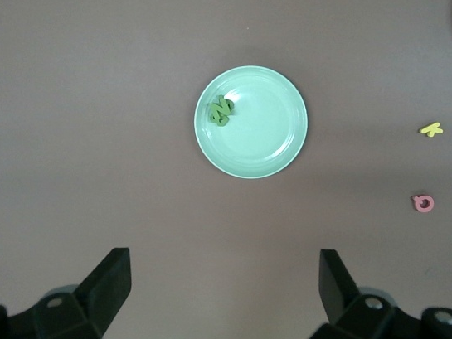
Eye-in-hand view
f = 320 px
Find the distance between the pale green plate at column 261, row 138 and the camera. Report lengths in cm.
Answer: Relative to the camera, the pale green plate at column 261, row 138 sits at a depth of 59.2 cm.
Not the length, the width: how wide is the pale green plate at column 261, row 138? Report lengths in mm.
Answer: Side to side, the width of the pale green plate at column 261, row 138 is about 200 mm.
